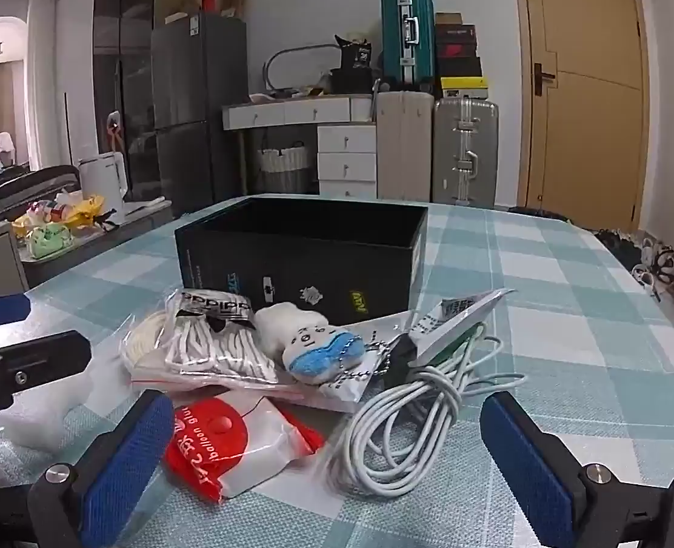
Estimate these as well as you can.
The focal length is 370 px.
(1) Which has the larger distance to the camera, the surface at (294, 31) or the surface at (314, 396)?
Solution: surface at (294, 31)
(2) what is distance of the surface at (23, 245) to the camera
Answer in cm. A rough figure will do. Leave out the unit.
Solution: 85
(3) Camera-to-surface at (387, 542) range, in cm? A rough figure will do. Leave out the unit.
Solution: 12
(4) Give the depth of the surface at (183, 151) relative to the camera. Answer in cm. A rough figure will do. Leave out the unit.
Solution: 228
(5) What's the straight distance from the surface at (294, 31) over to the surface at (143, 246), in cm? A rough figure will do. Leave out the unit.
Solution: 236
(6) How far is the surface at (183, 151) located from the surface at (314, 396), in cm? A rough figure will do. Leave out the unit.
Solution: 252
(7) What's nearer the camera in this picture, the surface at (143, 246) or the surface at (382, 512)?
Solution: surface at (382, 512)
